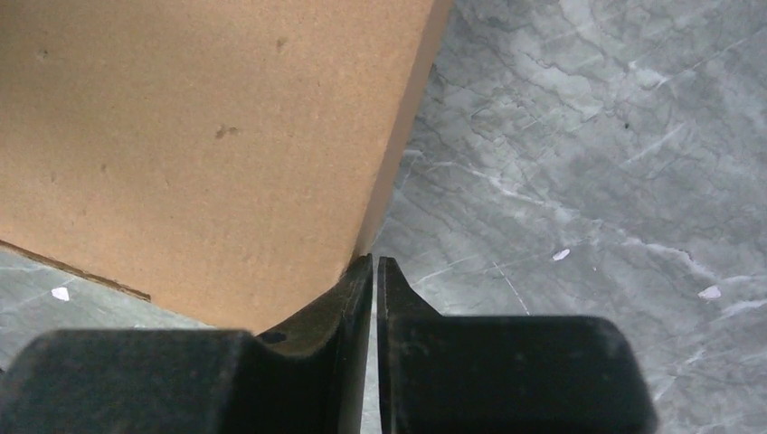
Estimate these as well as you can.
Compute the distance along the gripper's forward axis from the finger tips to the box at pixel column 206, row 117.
2.0 centimeters
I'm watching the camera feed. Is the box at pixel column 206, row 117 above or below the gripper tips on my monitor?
above
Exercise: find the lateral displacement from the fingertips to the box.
left: 5.2 centimeters
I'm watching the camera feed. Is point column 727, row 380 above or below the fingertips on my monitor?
below
